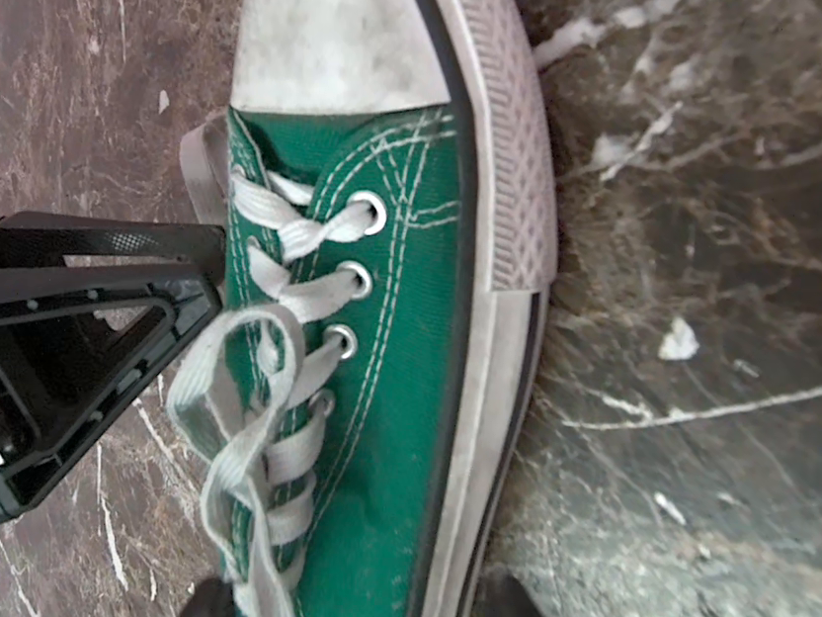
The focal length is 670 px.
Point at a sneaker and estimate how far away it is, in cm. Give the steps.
Pixel: (349, 392)
Edge pixels: (209, 328), (536, 350)
Size in pixels = sqrt((536 - 209)^2 + (350 - 328)^2) = 328 px
Actual size: about 8.3 cm
Depth = focal length * actual size / size in pixels = 670 * 8.3 / 328 = 17.0 cm
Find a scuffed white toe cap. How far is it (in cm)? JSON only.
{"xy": [335, 42], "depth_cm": 14.4}
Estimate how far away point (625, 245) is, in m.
0.140
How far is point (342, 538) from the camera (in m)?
0.168
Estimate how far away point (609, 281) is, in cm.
14.4
